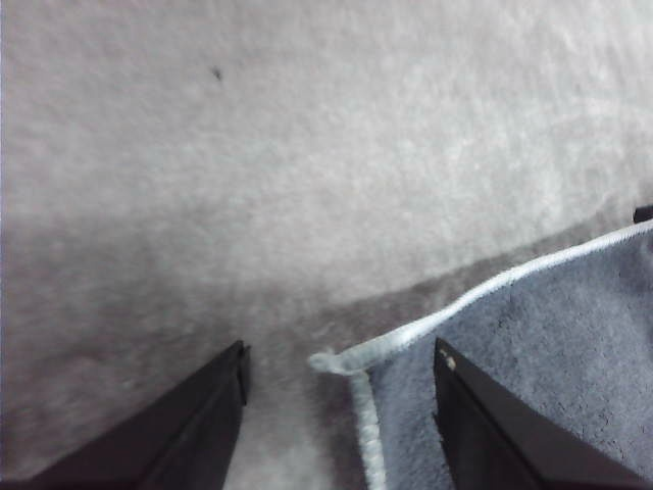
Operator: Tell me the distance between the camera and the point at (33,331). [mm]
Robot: Approximately 102 mm
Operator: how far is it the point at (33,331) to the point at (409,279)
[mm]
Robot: Approximately 114 mm
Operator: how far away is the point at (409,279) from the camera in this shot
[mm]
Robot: Approximately 168 mm
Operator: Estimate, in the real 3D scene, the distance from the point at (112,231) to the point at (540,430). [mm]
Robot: Approximately 103 mm
